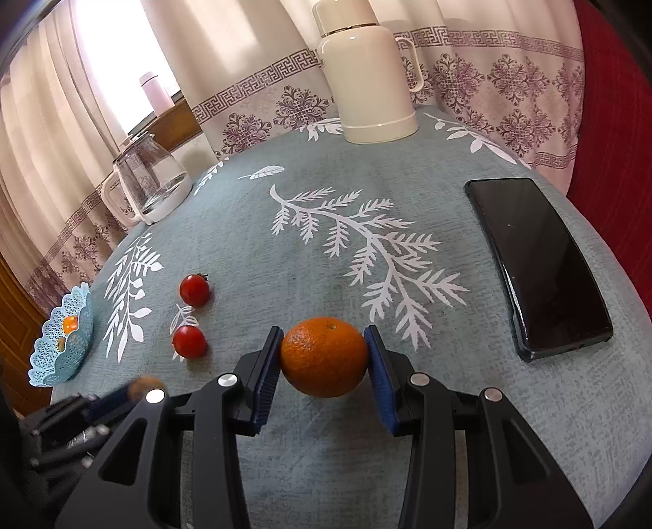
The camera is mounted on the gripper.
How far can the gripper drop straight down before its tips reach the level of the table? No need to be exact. The tips are 2 centimetres up.
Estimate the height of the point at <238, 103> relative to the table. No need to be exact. Its height is 12 centimetres.
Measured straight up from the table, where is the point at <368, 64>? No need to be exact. It's 11 centimetres up.
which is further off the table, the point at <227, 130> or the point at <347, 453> It's the point at <227, 130>.
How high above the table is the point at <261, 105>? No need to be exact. It's 8 centimetres up.
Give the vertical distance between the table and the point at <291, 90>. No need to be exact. It's 9 centimetres up.
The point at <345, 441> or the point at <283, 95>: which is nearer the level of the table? The point at <345, 441> is lower.
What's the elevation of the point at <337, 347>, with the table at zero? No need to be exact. Its height is 4 centimetres.
